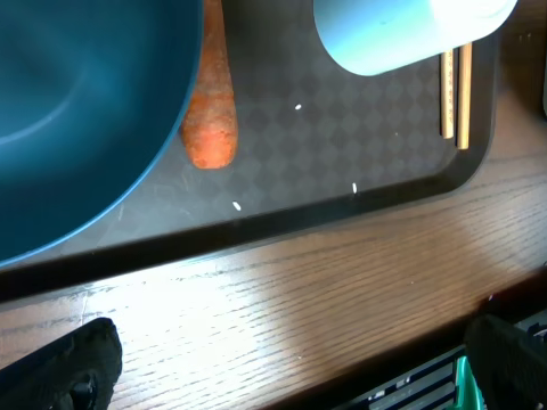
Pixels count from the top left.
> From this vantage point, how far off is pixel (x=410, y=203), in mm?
Roughly 260 millimetres from the viewpoint.
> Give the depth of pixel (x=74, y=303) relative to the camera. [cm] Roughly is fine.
I'd estimate 21 centimetres.
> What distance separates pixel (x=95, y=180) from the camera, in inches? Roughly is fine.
6 inches from the camera.
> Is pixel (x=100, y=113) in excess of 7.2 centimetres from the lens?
yes
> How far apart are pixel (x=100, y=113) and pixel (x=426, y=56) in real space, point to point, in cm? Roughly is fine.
They're about 16 centimetres apart.
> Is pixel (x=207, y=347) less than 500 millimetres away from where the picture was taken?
yes
